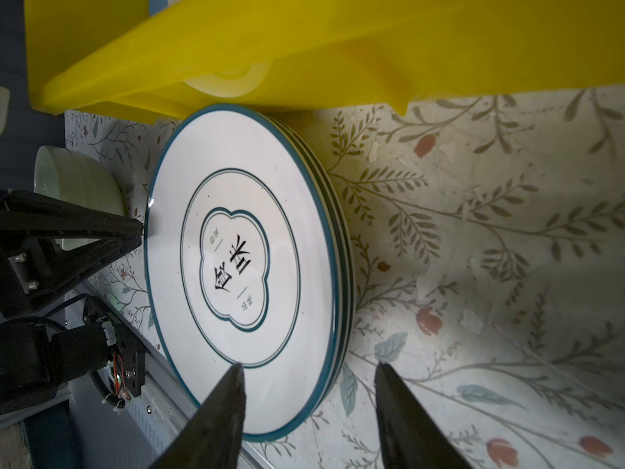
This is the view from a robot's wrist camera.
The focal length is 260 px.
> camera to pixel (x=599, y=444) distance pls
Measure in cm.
10 centimetres
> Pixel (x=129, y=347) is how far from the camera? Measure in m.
0.35 metres
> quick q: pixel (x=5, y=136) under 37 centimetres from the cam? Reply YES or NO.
NO
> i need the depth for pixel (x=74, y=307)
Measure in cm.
53 centimetres
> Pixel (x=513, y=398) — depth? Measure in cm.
11 centimetres
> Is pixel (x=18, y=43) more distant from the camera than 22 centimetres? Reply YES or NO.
YES
